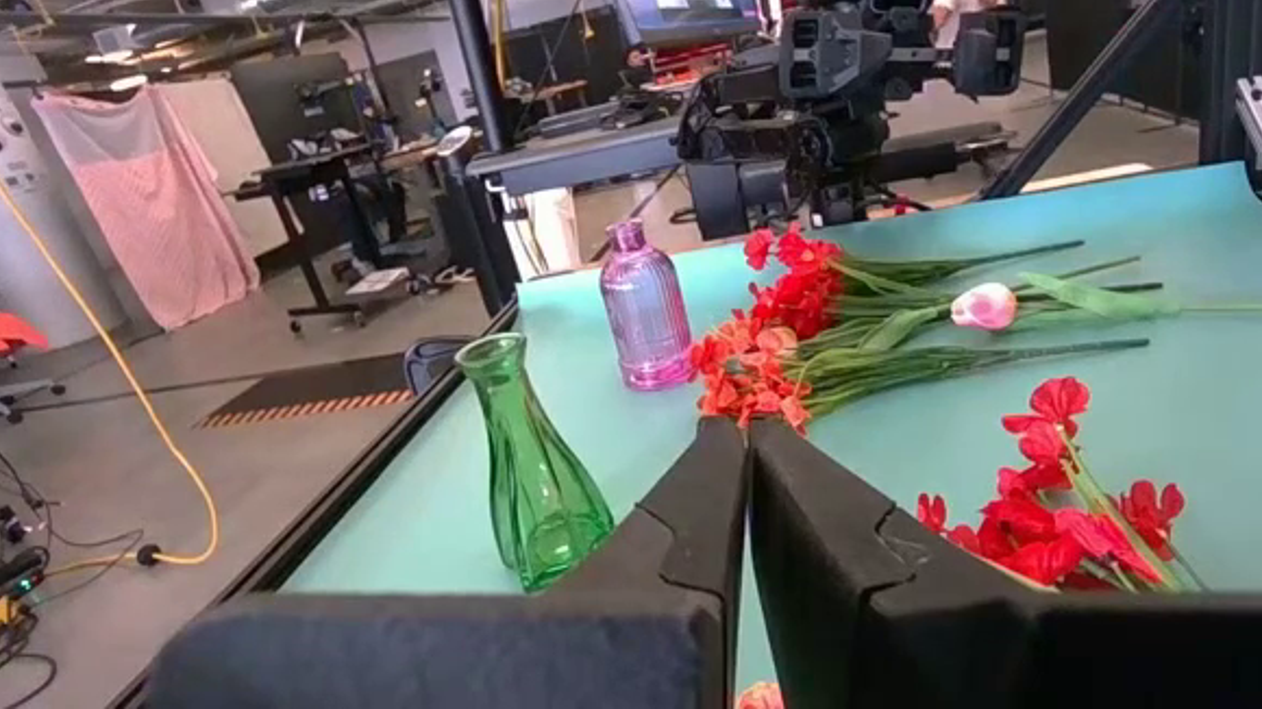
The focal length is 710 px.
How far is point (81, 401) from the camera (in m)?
3.850
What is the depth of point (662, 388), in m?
0.551
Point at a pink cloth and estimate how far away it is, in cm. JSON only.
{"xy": [131, 151], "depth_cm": 473.6}
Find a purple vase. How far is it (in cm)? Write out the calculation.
Position in the image: (642, 296)
Edges: (624, 223), (665, 388)
Apparent size = sqrt((665 - 624)^2 + (388 - 223)^2) = 170 px
Physical size: about 13.1 cm
Depth = focal length * physical size / apparent size = 710 * 13.1 / 170 = 54.7 cm
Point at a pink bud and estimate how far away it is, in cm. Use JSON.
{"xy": [986, 305], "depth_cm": 48.7}
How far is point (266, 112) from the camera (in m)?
3.609
